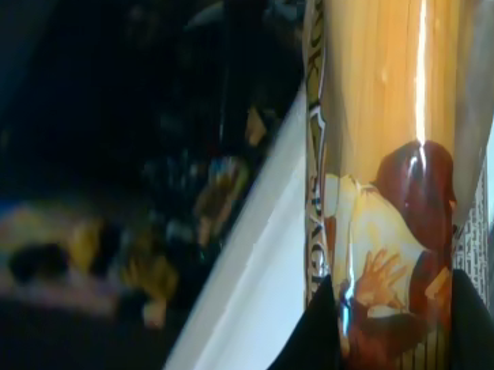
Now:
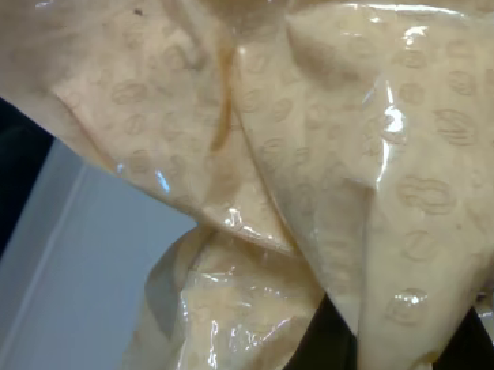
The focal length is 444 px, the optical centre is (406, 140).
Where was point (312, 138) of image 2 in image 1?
out of view
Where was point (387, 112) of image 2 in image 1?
out of view
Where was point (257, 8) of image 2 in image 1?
out of view
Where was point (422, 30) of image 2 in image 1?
out of view
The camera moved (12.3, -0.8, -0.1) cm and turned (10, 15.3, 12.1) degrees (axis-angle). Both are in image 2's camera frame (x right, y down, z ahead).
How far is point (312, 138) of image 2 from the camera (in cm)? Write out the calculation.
In image 1: out of view, so can't triangulate
Depth ≈ 9.6 cm
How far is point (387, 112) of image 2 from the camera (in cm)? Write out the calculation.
In image 1: out of view, so can't triangulate
Depth ≈ 9.2 cm
